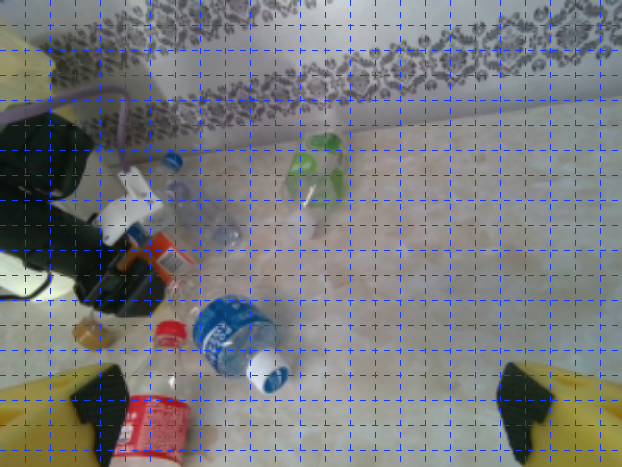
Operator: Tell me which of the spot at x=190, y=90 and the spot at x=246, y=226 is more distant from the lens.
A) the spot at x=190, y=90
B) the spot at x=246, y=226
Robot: A)
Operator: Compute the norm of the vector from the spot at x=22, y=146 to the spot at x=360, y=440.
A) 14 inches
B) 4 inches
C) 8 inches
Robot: A)
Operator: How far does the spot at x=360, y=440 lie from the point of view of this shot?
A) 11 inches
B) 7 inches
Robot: A)
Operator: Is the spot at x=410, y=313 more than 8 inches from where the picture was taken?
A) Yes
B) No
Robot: A)
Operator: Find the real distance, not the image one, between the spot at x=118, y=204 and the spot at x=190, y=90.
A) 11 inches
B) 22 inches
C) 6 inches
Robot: A)
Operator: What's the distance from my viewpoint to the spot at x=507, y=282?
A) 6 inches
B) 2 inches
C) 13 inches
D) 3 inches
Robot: C)
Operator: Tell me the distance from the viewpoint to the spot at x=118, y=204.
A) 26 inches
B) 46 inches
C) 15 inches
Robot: C)
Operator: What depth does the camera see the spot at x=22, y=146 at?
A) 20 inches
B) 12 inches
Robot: B)
